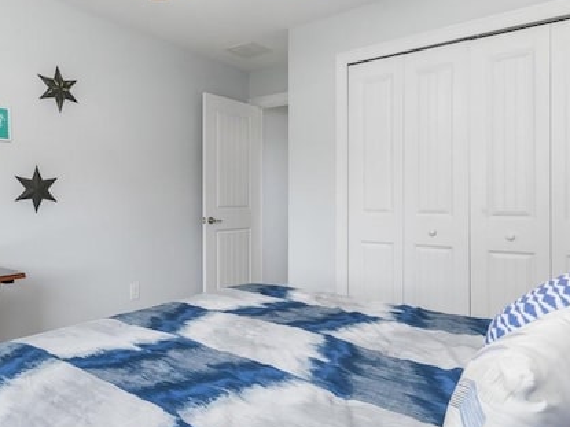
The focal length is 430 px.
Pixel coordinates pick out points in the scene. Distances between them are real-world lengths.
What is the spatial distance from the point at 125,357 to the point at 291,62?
9.14 ft

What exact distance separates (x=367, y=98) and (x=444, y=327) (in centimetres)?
194

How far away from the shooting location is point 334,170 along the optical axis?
323 cm

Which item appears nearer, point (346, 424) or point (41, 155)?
point (346, 424)

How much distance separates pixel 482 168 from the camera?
107 inches

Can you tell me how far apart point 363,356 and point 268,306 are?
0.56 meters

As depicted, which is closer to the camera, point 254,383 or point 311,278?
point 254,383

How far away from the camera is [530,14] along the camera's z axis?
8.23ft

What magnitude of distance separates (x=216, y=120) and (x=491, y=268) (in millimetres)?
2452

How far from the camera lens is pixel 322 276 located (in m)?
3.33

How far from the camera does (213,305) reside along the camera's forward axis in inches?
68.8

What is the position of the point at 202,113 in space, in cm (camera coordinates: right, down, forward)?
(-77, -93, 386)

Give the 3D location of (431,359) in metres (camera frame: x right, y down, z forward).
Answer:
(0.40, 0.40, 1.28)

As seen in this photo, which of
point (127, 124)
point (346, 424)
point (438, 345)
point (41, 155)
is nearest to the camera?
point (346, 424)

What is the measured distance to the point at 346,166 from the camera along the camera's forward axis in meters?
3.18

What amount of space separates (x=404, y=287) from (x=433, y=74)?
141 cm

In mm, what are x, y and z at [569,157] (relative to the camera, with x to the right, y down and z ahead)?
(1519, -312, 2485)

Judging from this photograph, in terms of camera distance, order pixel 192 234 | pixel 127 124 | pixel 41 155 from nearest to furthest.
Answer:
pixel 41 155
pixel 127 124
pixel 192 234

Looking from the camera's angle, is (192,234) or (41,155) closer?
(41,155)

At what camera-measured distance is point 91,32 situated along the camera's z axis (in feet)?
9.76

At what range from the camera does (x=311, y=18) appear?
320 cm

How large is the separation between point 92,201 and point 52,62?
39.7 inches

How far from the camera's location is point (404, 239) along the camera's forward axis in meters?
3.00
